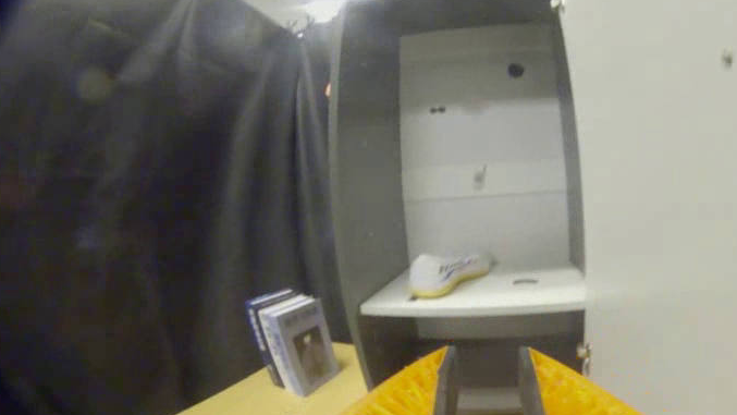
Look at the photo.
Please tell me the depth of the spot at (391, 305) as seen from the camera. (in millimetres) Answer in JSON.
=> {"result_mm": 511}
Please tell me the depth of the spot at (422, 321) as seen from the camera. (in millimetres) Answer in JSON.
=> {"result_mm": 759}
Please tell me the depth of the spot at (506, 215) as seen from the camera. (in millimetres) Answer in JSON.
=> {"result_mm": 693}
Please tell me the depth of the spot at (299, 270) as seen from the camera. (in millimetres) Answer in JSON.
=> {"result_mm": 1259}
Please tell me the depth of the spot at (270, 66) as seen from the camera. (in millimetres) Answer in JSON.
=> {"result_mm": 1198}
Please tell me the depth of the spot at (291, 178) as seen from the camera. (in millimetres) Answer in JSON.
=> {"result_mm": 1270}
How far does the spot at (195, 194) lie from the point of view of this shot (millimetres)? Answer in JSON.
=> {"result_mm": 930}
